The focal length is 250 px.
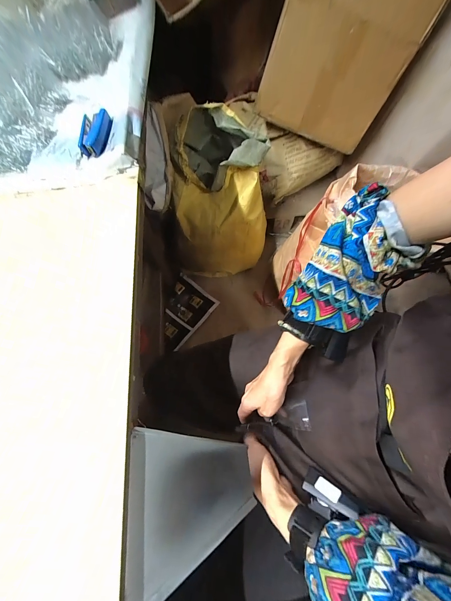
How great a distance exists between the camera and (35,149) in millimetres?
415

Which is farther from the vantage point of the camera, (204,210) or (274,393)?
(204,210)

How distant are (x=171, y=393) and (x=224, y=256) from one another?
2.029ft

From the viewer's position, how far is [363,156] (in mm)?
886

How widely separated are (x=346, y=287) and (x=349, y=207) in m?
0.11

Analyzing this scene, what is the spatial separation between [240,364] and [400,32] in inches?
38.65

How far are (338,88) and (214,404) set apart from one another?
101.3cm

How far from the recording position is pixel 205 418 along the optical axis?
0.45 m

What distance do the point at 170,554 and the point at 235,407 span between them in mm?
236

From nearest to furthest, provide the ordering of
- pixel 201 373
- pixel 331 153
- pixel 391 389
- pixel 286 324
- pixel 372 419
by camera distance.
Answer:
pixel 391 389
pixel 372 419
pixel 286 324
pixel 201 373
pixel 331 153

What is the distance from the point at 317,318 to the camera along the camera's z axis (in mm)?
328

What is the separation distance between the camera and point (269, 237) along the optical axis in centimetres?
115.8

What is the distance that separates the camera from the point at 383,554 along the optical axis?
23.1cm

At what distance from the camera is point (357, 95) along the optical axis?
2.774 ft

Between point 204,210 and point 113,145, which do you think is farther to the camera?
point 204,210

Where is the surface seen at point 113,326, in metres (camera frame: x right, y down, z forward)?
(-0.202, 0.047, 0.451)

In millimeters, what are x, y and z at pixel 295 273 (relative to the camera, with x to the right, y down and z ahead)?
(214, -83, 767)

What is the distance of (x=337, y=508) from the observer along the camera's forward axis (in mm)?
299

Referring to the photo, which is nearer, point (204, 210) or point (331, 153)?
point (204, 210)

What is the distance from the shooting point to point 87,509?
0.33m

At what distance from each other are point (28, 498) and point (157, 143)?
2.732 feet

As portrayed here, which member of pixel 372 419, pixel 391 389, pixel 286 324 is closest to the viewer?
pixel 391 389

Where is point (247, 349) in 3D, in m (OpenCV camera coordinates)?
(0.042, 0.095, 0.477)
